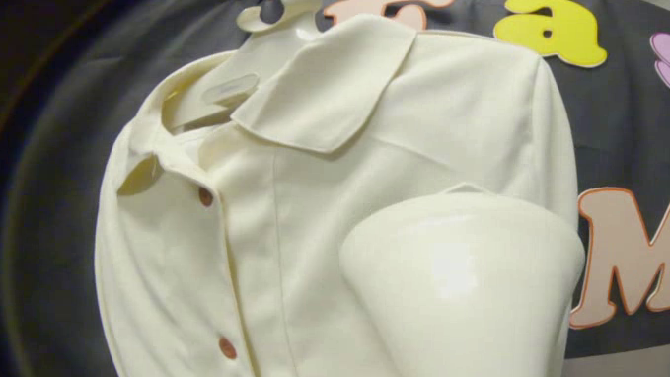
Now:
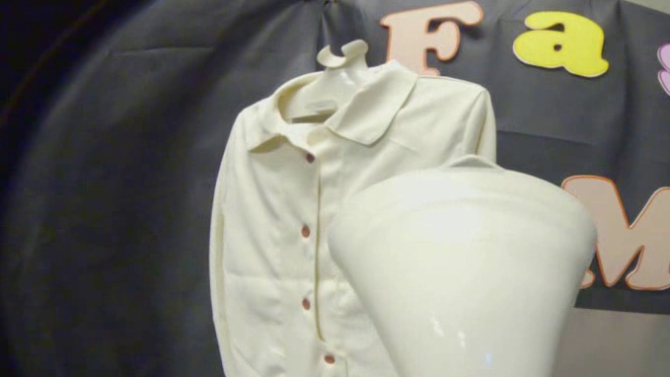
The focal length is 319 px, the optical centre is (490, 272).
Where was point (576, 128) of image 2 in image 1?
[581, 129]
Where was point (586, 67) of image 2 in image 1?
[583, 56]
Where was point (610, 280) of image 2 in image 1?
[632, 307]
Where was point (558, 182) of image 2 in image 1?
hidden
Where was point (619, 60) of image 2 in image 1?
[616, 49]
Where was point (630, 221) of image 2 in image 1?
[650, 234]
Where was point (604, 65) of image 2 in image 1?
[602, 54]
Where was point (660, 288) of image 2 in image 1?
out of view
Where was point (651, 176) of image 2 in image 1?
[666, 180]
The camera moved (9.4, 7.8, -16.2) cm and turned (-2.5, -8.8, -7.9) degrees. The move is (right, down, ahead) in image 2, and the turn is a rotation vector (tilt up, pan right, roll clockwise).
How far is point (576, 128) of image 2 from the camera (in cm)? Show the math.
Match in image 1: (581, 129)
Lens distortion: too large to triangulate
Estimated depth ≈ 64.5 cm
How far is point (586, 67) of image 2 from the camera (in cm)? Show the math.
Match in image 1: (583, 56)
Lens distortion: too large to triangulate
Estimated depth ≈ 59.0 cm
